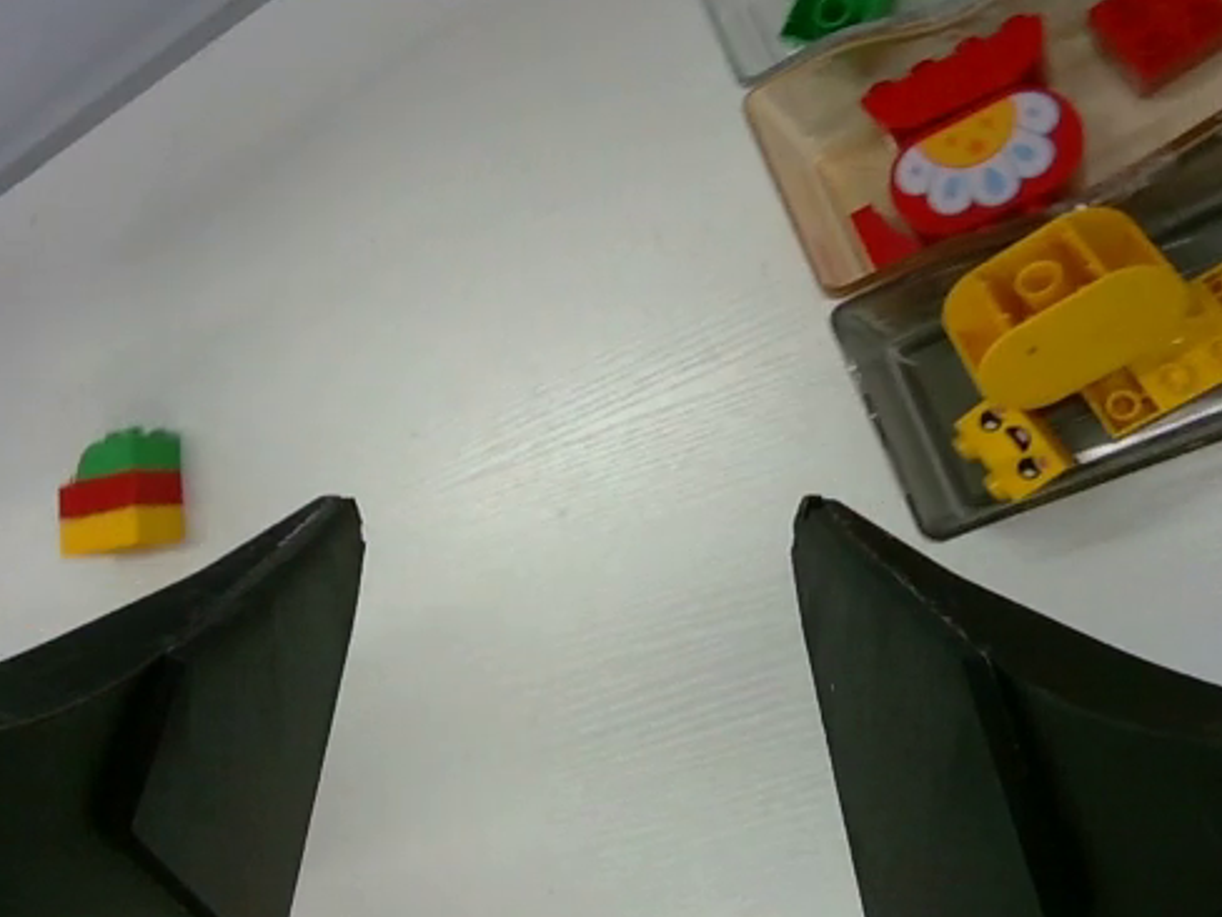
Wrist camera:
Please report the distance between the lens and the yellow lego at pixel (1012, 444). 31 cm
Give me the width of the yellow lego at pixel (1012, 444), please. 3 cm
